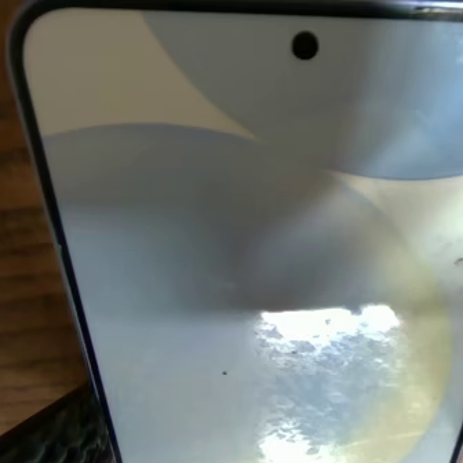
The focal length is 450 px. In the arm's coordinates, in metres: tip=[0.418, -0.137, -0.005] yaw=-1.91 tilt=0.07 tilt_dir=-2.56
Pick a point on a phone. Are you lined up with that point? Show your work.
Phone: at (299, 150)
Where the gripper would land: (294, 407)
Error right in the image ~ 0.000 m
Error up in the image ~ 0.057 m
Image right, in the arm's axes = (cos(yaw), sin(yaw)) = (cos(-1.91), sin(-1.91)) = (-0.333, -0.943)
Image up, in the arm's axes = (-sin(yaw), cos(yaw)) = (0.943, -0.333)
Move = error right * image right + error up * image up = 0.000 * (-0.333, -0.943) + 0.057 * (0.943, -0.333) = (0.054, -0.019) m
New position = tip + move = (0.418, -0.137) + (0.054, -0.019) = (0.472, -0.156) m
Distance to move = sqrt(0.054**2 + (-0.019)**2) = 0.057 m
Lined up (within 0.02 m)? 0.057 >= 0.02, so no
